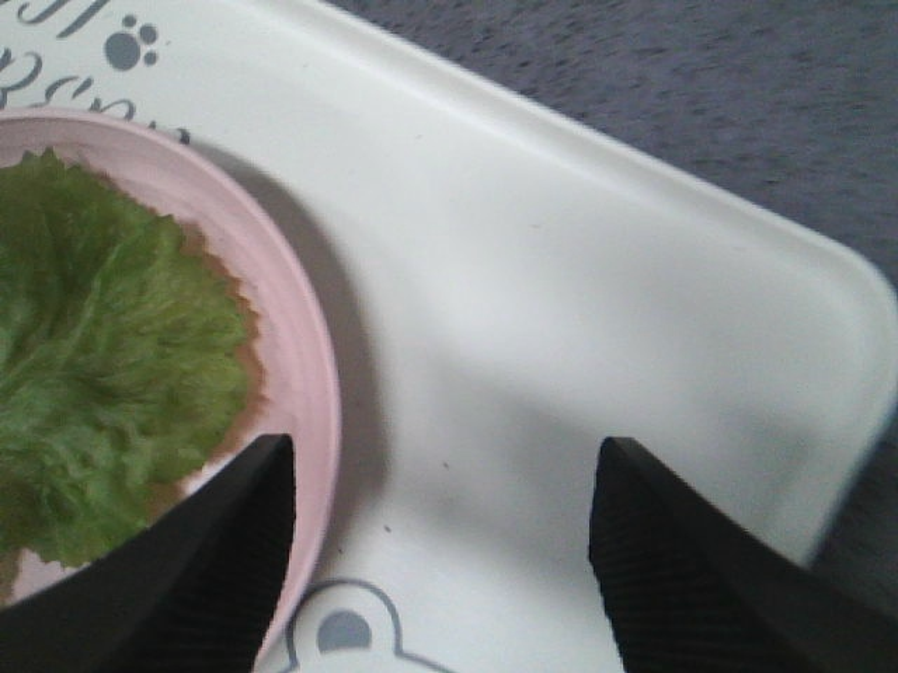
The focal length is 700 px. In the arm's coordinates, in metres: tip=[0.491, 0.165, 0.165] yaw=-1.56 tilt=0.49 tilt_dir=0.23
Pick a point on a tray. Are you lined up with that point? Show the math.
Tray: pixel (538, 293)
Going straight down, the gripper lands at: (478, 446)
Offset right in the image: about 0.019 m
Offset up in the image: about 0.050 m
Image right, in the arm's axes = (cos(yaw), sin(yaw)) = (cos(-1.56), sin(-1.56)) = (0.011, -1.000)
Image up, in the arm's axes = (-sin(yaw), cos(yaw)) = (1.000, 0.011)
Move = offset right * image right + offset up * image up = 0.019 * (0.011, -1.000) + 0.050 * (1.000, 0.011) = (0.050, -0.018) m
Goal = tip + move = (0.491, 0.165) + (0.050, -0.018) = (0.541, 0.147) m
Distance to move = sqrt(0.050^2 + (-0.018)^2) = 0.053 m
Lined up (within 0.02 m)? 0.053 >= 0.02, so no
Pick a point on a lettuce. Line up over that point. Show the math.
Lettuce: pixel (122, 375)
Going straight down, the gripper lands at: (478, 446)
Offset right in the image: about -0.111 m
Offset up in the image: about 0.020 m
Image right, in the arm's axes = (cos(yaw), sin(yaw)) = (cos(-1.56), sin(-1.56)) = (0.011, -1.000)
Image up, in the arm's axes = (-sin(yaw), cos(yaw)) = (1.000, 0.011)
Move = offset right * image right + offset up * image up = -0.111 * (0.011, -1.000) + 0.020 * (1.000, 0.011) = (0.019, 0.111) m
Goal = tip + move = (0.491, 0.165) + (0.019, 0.111) = (0.510, 0.276) m
Distance to move = sqrt(0.019^2 + 0.111^2) = 0.113 m
Lined up before moving (within 0.02 m)? 0.113 >= 0.02, so no
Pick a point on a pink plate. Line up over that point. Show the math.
Pink plate: pixel (163, 174)
Going straight down, the gripper lands at: (478, 446)
Offset right in the image: about -0.104 m
Offset up in the image: about 0.086 m
Image right, in the arm's axes = (cos(yaw), sin(yaw)) = (cos(-1.56), sin(-1.56)) = (0.011, -1.000)
Image up, in the arm's axes = (-sin(yaw), cos(yaw)) = (1.000, 0.011)
Move = offset right * image right + offset up * image up = -0.104 * (0.011, -1.000) + 0.086 * (1.000, 0.011) = (0.085, 0.105) m
Goal = tip + move = (0.491, 0.165) + (0.085, 0.105) = (0.576, 0.270) m
Distance to move = sqrt(0.085^2 + 0.105^2) = 0.135 m
Lined up before moving (within 0.02 m)? 0.135 >= 0.02, so no
